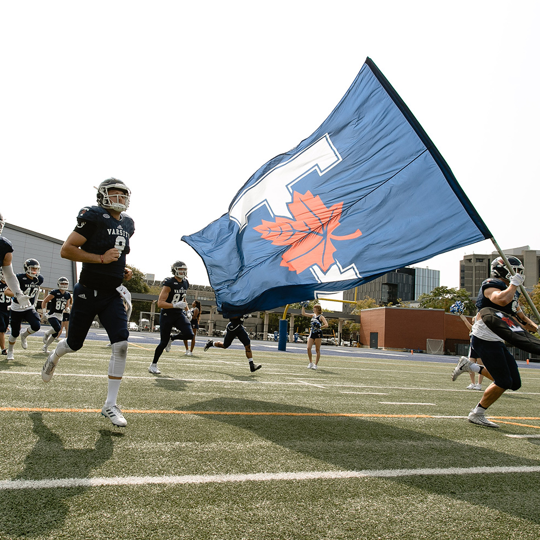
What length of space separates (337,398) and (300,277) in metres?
2.28

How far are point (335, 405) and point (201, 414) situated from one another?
7.24 feet

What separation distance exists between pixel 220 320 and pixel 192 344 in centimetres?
6573

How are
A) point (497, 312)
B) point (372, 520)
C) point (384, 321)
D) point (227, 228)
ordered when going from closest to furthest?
point (372, 520) → point (497, 312) → point (227, 228) → point (384, 321)

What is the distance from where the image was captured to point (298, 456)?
3.54 m

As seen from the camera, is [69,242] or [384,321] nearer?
[69,242]

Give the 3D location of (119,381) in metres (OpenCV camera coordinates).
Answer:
(-1.56, 1.15, 4.44)

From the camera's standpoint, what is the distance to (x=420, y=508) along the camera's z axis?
264 cm

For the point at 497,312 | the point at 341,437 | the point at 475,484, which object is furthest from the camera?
the point at 497,312

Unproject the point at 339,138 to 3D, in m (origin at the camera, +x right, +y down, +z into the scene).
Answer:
(1.05, -1.99, 6.53)

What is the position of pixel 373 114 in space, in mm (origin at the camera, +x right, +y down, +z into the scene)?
(1477, -2216, 6152)

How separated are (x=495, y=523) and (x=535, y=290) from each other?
51.7m

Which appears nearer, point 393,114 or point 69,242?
point 69,242

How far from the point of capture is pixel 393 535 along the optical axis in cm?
226

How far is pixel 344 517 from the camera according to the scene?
8.00 feet

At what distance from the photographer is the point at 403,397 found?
7.57m

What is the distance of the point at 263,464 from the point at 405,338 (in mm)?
49469

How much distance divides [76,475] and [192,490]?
79 centimetres

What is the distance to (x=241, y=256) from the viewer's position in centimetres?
717

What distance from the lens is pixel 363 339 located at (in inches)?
2188

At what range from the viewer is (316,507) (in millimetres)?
2553

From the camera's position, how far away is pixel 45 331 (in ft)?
73.1

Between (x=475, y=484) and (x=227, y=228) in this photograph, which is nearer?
(x=475, y=484)
